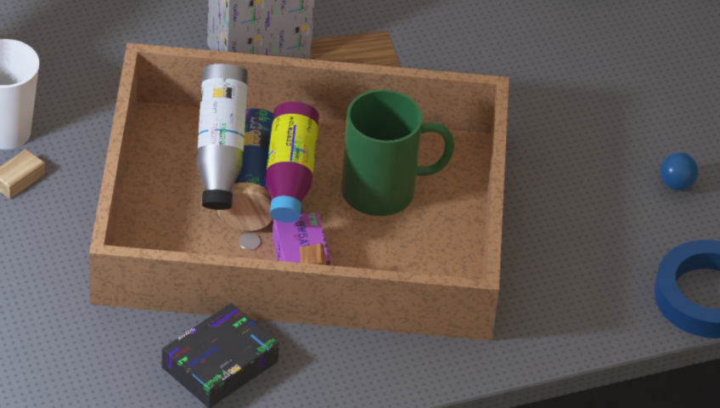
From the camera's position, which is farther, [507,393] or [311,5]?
[311,5]

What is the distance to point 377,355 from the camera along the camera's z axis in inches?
113.62

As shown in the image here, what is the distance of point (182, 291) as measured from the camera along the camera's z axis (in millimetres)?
2886

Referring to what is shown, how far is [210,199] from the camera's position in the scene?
2919 mm

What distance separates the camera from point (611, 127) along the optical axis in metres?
3.13

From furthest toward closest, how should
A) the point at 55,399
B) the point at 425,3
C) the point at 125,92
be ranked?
the point at 425,3, the point at 125,92, the point at 55,399

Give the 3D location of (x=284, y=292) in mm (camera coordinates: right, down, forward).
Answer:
(-74, 87, 2878)

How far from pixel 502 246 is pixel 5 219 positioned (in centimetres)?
50.6

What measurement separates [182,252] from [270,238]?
0.301ft

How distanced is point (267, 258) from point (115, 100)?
276 mm

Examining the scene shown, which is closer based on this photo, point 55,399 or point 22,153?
point 55,399

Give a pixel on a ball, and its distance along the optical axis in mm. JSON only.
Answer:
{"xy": [678, 171], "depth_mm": 3039}

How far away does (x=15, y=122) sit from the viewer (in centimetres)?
302.0

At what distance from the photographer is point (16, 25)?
318.0 centimetres

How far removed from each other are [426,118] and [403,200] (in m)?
0.12

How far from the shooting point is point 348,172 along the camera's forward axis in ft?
9.82

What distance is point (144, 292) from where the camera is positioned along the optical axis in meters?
2.89

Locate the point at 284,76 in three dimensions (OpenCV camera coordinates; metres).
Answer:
(-0.078, -0.133, 3.065)
